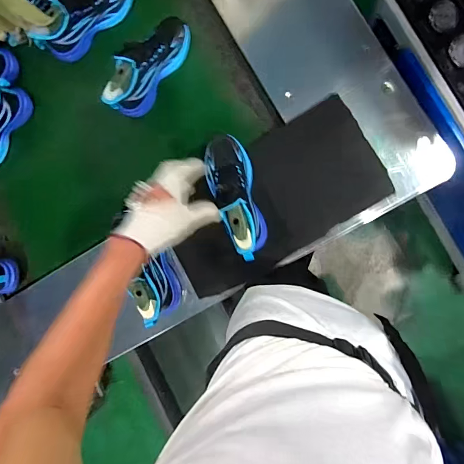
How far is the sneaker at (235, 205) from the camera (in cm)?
65.5
